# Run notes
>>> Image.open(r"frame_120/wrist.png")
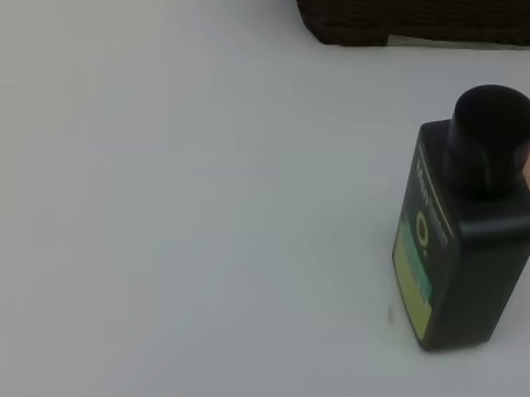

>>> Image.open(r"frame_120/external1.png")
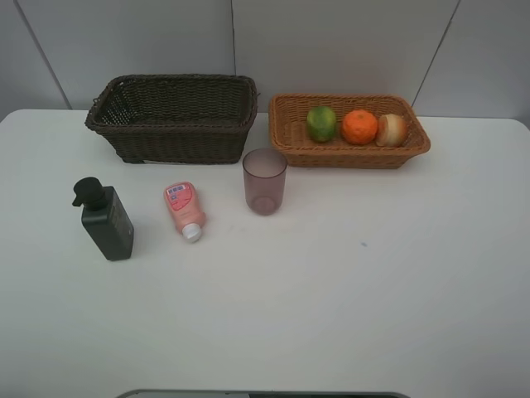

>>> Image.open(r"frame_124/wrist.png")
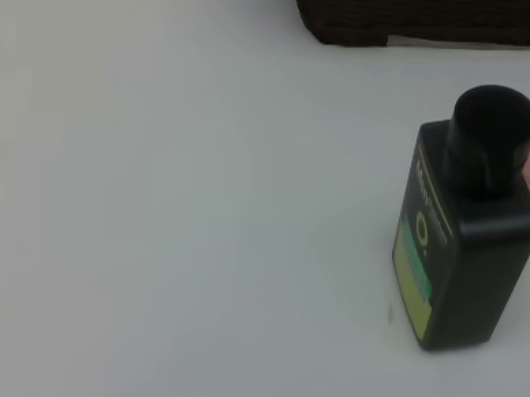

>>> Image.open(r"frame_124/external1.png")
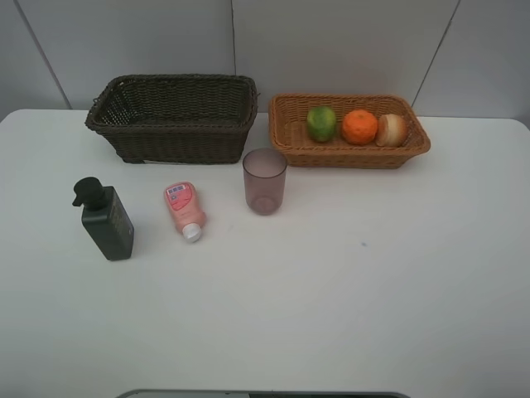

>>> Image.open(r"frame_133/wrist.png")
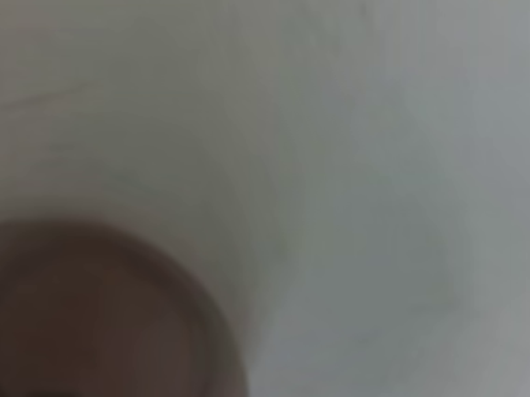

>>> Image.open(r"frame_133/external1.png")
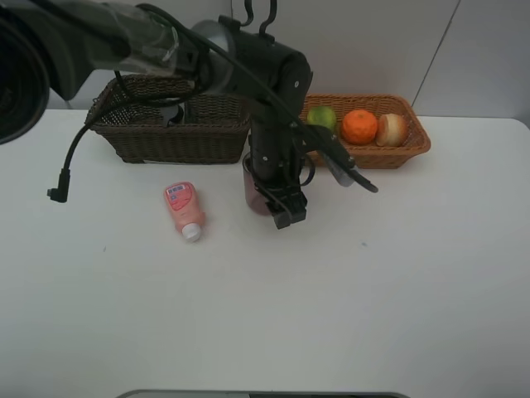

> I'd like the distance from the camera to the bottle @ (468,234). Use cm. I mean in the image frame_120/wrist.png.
The bottle @ (468,234) sits about 32.7 centimetres away.
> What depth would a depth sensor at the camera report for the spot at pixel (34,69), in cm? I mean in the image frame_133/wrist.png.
Depth: 14.7 centimetres.
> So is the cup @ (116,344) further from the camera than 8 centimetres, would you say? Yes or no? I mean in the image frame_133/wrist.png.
yes
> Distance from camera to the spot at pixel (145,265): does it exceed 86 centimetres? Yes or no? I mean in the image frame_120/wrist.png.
no
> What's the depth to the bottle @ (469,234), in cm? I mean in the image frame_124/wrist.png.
It's 32.7 centimetres away.
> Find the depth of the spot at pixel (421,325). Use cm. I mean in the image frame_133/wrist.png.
15.7 centimetres.
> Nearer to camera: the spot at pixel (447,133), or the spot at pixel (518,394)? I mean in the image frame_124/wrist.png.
The spot at pixel (447,133) is nearer the lens.
